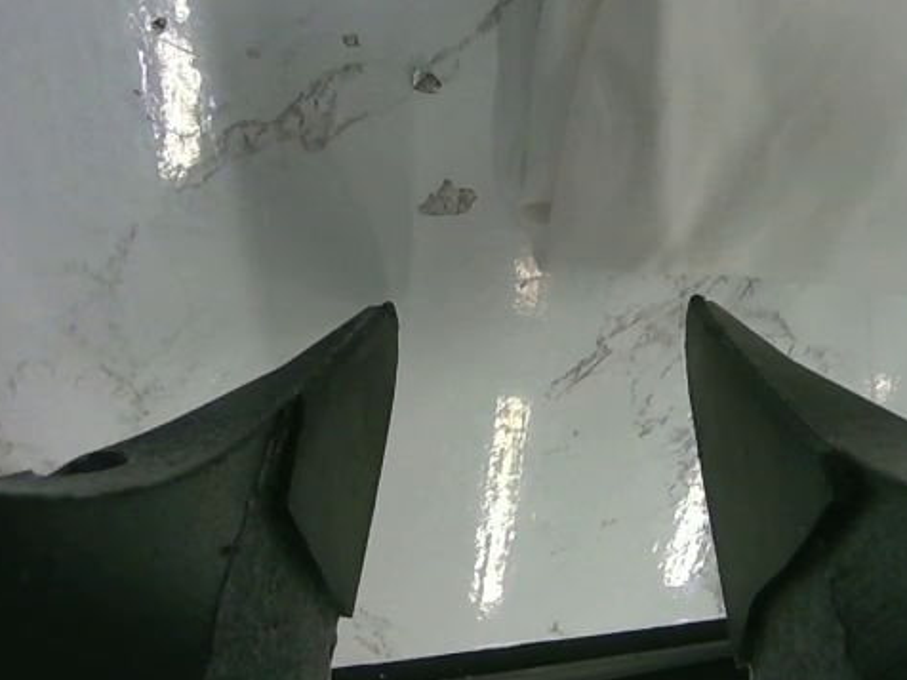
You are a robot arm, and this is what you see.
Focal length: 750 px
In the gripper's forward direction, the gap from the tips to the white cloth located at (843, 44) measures 4 centimetres.
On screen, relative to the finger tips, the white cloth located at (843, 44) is higher.
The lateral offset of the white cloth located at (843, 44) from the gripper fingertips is 6 centimetres to the right.
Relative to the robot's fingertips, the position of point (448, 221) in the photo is higher.
